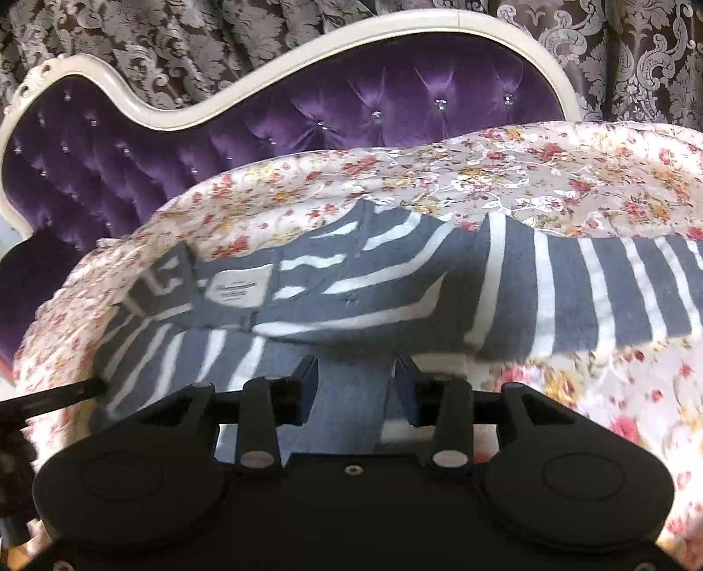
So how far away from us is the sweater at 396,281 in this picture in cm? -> 24.2
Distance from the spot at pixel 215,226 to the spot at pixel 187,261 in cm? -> 8.9
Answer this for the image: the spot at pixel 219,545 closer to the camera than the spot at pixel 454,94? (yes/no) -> yes
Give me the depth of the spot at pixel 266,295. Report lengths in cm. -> 28.0
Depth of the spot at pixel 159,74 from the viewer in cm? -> 46.4
